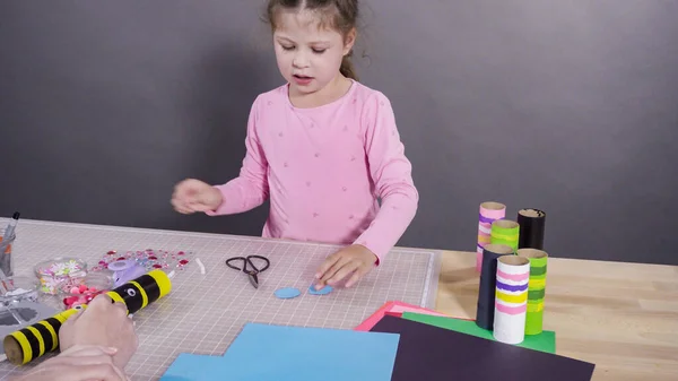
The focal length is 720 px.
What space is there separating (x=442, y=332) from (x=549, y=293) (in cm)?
26

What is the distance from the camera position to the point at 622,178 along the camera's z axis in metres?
2.35

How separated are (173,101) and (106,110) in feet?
0.88

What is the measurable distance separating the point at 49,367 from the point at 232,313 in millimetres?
338

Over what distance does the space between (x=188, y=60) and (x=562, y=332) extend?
5.90 ft

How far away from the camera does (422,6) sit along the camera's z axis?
7.59 feet

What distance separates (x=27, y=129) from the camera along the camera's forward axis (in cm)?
271

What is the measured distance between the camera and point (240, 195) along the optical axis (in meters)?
1.67

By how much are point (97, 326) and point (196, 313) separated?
205mm

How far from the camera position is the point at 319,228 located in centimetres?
169

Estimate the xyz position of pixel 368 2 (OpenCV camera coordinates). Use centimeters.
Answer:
(10, -60, 233)

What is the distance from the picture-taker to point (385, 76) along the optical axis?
2.39 meters

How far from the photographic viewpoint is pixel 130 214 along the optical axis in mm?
2707

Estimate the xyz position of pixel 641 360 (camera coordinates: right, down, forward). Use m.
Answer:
(0.42, 0.24, 1.01)

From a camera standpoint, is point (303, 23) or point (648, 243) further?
point (648, 243)

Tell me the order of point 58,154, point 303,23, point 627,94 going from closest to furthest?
point 303,23 < point 627,94 < point 58,154

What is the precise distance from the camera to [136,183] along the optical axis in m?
2.67

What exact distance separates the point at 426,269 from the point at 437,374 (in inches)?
14.4

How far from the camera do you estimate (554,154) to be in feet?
7.76

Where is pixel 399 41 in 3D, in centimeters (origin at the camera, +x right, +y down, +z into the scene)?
(20, -48, 235)

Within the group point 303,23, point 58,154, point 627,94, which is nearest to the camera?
point 303,23

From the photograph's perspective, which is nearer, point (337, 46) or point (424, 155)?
point (337, 46)
